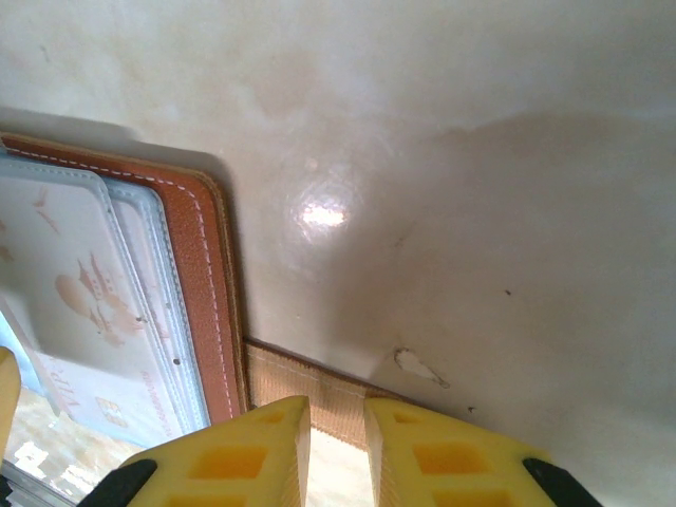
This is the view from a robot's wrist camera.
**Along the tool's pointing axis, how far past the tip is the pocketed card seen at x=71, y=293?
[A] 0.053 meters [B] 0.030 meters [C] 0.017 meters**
C

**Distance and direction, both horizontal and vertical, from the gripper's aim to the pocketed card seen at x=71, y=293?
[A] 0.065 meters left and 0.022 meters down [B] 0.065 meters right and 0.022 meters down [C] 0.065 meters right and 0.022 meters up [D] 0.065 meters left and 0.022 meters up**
D

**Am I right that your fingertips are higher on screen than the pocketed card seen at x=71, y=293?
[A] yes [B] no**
B

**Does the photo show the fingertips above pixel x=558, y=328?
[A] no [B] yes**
A

